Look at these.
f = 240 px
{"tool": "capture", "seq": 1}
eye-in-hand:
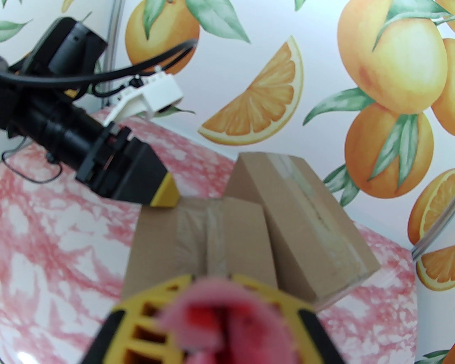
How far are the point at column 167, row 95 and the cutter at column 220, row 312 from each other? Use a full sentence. The point at column 167, row 95 and the cutter at column 220, row 312 sit about 22.2cm from each other.
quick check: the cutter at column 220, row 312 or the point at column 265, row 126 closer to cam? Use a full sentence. Of the cutter at column 220, row 312 and the point at column 265, row 126, nearest the camera position is the cutter at column 220, row 312.
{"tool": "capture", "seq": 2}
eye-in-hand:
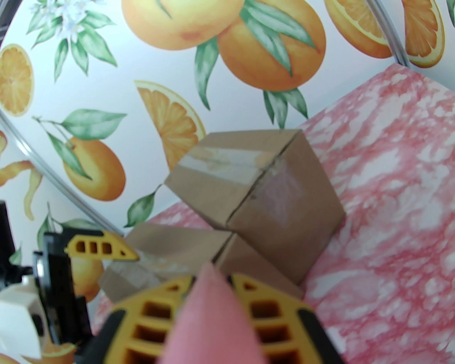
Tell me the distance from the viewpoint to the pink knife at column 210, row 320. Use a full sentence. Relative to the camera, the pink knife at column 210, row 320 sits at a depth of 5.6cm.
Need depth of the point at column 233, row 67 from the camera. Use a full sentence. In this image, the depth of the point at column 233, row 67 is roughly 53.4cm.
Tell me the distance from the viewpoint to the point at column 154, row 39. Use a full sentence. The distance between the lens and the point at column 154, row 39 is 50.5cm.
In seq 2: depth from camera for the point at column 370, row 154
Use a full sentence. From where the picture was taken, the point at column 370, row 154 is about 34.1cm away.
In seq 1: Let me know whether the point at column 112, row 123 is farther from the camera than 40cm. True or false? false
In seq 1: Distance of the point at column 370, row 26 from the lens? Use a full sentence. The camera sees the point at column 370, row 26 at a depth of 34.8cm.
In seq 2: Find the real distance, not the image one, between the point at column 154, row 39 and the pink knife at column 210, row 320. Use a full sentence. The distance from the point at column 154, row 39 to the pink knife at column 210, row 320 is 59.9cm.
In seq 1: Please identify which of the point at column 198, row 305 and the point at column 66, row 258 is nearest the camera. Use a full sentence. Depth-wise, of the point at column 198, row 305 and the point at column 66, row 258, the nearer is the point at column 198, row 305.
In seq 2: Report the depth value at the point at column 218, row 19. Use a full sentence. The estimated depth of the point at column 218, row 19 from the camera is 46.7cm.
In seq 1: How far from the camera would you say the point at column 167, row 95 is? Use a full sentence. The depth of the point at column 167, row 95 is 24.0cm.
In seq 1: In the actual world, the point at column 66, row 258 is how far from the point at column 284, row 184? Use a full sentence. The point at column 66, row 258 and the point at column 284, row 184 are 35.2cm apart.
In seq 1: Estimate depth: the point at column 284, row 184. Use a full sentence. The camera is separated from the point at column 284, row 184 by 30.6cm.
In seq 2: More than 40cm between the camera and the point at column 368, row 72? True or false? true
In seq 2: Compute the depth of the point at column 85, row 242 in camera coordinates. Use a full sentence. The point at column 85, row 242 is at a depth of 17.1cm.
